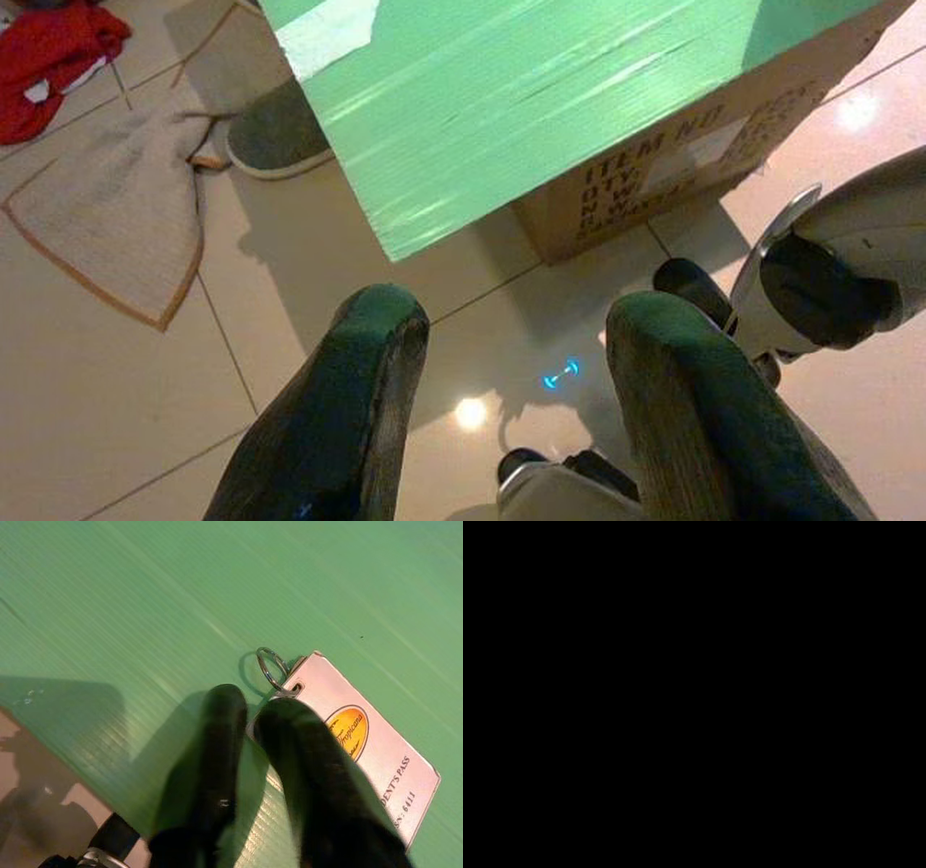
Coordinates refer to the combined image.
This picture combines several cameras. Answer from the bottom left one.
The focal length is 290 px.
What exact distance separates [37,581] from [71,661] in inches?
1.36

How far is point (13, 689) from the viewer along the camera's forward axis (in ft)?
0.307

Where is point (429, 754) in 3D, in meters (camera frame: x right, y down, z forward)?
(0.091, 0.029, 0.134)

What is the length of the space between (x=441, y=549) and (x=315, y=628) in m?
0.128

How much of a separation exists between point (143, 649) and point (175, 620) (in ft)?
0.061

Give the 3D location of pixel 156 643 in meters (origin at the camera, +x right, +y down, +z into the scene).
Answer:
(-0.029, -0.019, 0.113)

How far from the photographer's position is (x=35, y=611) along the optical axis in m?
0.104

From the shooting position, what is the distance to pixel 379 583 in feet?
0.532

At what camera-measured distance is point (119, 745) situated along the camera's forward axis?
97mm

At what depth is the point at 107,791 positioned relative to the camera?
0.091 meters

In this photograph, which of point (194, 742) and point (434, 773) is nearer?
point (194, 742)

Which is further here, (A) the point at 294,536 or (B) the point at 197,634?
(A) the point at 294,536

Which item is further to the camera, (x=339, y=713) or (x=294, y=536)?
(x=294, y=536)

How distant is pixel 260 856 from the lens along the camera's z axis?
0.097 meters

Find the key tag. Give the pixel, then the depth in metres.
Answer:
(348, 735), 0.114 metres

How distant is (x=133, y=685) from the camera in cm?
10.5

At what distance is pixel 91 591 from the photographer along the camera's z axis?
112 mm

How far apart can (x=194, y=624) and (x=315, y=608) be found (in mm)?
61
